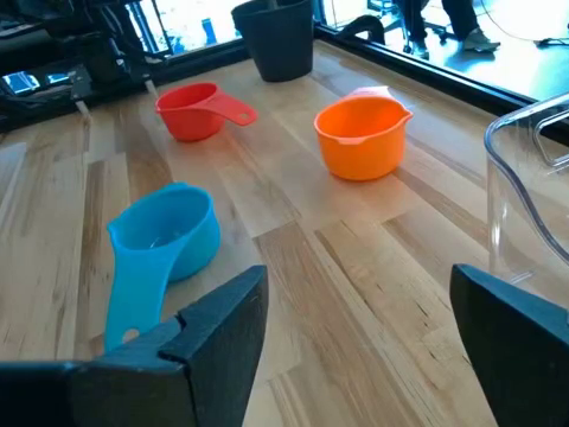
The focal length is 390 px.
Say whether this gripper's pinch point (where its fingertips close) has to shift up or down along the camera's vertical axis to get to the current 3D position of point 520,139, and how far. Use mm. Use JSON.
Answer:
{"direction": "up", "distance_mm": 54}

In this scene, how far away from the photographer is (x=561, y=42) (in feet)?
8.911

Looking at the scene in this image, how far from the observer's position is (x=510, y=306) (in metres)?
0.073

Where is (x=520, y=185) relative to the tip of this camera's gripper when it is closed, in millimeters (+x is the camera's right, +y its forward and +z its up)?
(66, 27, 29)

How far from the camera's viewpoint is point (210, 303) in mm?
80

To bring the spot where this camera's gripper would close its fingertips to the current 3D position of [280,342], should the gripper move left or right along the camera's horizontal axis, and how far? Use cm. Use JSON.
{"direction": "left", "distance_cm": 2.5}

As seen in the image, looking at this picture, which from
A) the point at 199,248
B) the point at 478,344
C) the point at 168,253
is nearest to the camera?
the point at 478,344

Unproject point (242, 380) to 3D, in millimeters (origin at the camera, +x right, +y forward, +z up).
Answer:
(-9, 83, -36)

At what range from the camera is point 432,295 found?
0.227 m

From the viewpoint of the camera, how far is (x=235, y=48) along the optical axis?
28.27 inches

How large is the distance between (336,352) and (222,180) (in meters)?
0.225

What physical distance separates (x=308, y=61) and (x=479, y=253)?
1.401ft

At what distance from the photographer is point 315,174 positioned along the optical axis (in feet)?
1.184

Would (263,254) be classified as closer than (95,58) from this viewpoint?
Yes

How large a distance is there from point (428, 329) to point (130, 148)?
419mm

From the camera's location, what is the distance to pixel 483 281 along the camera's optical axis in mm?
86

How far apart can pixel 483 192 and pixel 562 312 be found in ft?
0.807

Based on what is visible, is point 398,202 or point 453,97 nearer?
point 398,202

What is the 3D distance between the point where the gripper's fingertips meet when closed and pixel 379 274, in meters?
0.150

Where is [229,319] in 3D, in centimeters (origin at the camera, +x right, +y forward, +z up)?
(-1.0, 7.4, -2.0)

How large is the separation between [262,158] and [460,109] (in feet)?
0.727

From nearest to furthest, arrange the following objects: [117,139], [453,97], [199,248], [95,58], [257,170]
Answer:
[199,248]
[257,170]
[453,97]
[117,139]
[95,58]

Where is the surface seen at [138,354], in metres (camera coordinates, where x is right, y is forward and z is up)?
(-0.022, 0.061, -0.022)

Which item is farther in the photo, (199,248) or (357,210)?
(357,210)

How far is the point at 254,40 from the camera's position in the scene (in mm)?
539

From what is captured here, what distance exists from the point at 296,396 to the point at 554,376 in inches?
6.32

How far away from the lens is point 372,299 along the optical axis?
236mm
